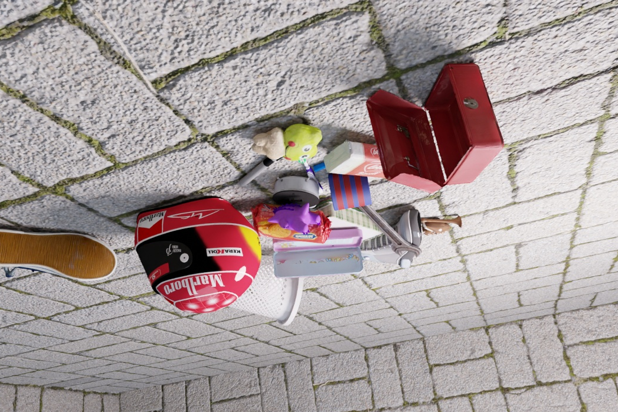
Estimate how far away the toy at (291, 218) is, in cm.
109.2
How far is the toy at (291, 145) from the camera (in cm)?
93.0
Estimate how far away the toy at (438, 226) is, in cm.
137.7
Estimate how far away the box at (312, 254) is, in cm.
126.6
